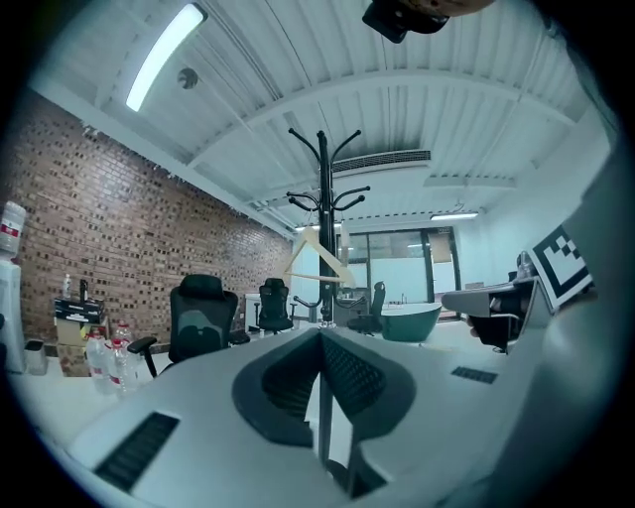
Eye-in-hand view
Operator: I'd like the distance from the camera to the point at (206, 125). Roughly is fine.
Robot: 155 cm
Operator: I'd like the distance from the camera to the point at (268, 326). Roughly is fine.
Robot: 226 cm
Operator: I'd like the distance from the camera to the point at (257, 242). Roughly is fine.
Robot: 380 cm
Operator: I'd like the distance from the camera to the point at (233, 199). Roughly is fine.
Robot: 305 cm
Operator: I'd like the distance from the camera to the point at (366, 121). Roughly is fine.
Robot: 163 cm
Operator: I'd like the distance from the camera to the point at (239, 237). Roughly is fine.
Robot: 324 cm
